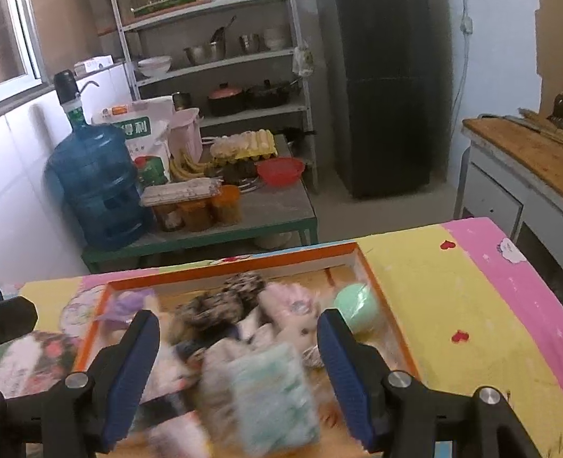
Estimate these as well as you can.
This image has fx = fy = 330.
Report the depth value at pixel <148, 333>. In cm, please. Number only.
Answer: 10.5
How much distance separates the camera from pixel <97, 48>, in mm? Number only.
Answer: 1547
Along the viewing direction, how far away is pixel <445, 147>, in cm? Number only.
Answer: 197.4
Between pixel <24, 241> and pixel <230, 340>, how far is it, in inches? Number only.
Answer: 31.2
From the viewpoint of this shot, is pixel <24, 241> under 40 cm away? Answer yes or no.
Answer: no
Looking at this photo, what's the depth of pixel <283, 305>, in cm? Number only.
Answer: 28.4
